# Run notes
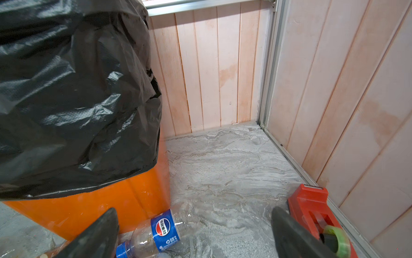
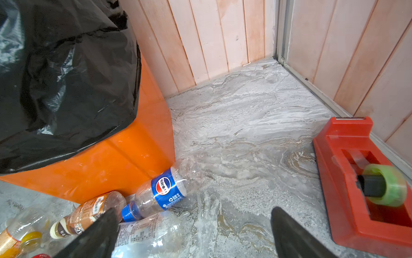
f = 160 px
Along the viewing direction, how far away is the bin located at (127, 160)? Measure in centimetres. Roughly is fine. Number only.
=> 24
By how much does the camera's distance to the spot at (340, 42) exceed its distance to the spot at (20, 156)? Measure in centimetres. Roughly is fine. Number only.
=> 17
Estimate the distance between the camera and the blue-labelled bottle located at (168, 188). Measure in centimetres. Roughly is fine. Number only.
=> 25
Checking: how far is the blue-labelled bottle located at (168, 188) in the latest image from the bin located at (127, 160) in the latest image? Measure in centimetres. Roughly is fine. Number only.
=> 8
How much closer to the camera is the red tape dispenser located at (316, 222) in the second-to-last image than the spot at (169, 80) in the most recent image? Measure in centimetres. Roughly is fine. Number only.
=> 23
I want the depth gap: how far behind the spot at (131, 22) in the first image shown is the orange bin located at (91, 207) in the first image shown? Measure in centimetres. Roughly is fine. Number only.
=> 9
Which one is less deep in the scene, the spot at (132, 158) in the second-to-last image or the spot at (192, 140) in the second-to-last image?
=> spot at (132, 158) in the second-to-last image
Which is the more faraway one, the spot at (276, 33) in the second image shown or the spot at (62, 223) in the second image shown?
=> spot at (276, 33) in the second image shown
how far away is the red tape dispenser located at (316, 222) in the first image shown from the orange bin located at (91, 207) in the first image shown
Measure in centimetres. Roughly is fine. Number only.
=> 39
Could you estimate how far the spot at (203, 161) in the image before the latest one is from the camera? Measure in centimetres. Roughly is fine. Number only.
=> 47
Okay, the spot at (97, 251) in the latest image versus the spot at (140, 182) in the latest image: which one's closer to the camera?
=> spot at (97, 251) in the latest image
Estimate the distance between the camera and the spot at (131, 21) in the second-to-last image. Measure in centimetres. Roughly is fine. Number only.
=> 16
